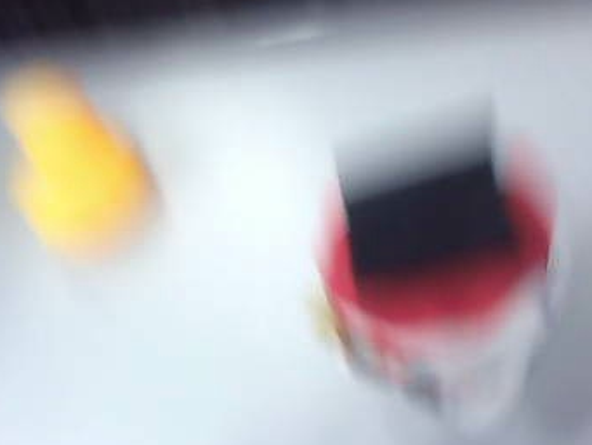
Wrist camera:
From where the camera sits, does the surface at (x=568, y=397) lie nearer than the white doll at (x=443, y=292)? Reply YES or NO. NO.
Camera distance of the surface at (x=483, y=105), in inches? It's roughly 9.1 inches from the lens.
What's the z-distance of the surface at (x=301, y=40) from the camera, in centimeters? Approximately 28.0 centimeters.
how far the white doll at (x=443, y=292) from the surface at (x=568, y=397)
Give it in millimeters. I get 50 millimeters.
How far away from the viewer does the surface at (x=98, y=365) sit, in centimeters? Estimated at 23.5 centimeters.
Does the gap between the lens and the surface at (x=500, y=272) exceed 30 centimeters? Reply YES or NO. NO.
